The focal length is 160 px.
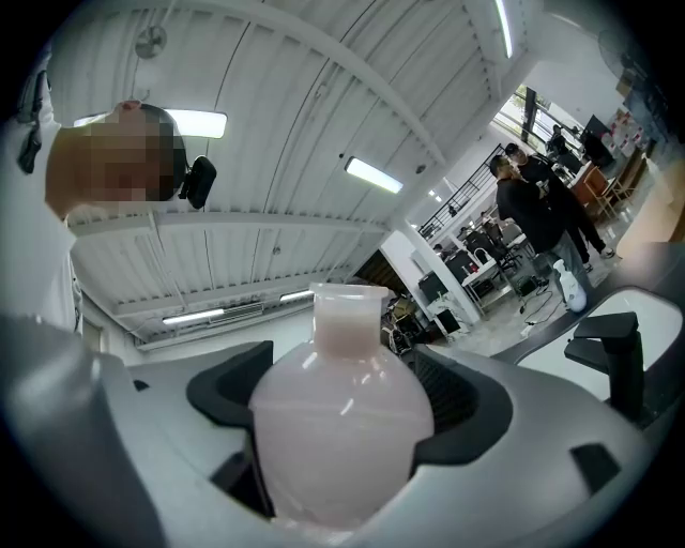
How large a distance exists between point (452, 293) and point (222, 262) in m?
4.061

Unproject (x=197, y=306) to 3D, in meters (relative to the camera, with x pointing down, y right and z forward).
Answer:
(0.781, -3.013, 2.658)

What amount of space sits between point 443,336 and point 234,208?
13.886ft

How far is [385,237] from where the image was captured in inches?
147.05

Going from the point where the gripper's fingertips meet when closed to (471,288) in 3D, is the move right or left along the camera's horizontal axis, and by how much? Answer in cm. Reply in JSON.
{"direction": "right", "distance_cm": 250.2}

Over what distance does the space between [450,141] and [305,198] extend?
287.3 centimetres

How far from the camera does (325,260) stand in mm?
3813

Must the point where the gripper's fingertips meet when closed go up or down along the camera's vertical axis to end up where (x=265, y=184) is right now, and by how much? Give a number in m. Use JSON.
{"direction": "up", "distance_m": 1.019}

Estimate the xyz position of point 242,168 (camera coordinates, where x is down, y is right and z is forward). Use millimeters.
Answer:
(-1019, -1006, 1323)

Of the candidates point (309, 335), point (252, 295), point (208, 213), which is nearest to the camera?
point (208, 213)

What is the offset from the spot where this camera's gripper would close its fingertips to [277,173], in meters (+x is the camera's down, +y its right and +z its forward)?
(-1.121, -0.711, 1.477)

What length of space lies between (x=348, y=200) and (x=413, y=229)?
1.619 meters

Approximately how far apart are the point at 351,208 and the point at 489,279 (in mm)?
2970

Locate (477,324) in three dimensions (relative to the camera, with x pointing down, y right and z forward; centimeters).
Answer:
(96.7, 236.3, 223.5)

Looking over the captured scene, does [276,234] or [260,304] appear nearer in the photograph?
[276,234]

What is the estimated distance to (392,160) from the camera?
214.5 centimetres

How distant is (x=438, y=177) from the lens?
2.662 m

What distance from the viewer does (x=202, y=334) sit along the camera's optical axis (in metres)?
2.929

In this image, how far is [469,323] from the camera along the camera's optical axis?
7.919 feet

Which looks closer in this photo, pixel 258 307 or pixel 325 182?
pixel 325 182

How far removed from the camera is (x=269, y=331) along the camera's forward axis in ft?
13.476

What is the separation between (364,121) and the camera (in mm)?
1464

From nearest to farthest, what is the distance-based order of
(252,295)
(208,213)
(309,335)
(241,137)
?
1. (241,137)
2. (208,213)
3. (252,295)
4. (309,335)

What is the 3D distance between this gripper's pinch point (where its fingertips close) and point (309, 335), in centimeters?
497.9

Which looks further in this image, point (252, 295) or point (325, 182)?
point (252, 295)

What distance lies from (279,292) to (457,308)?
156.42 inches

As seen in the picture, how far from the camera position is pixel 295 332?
14.624ft
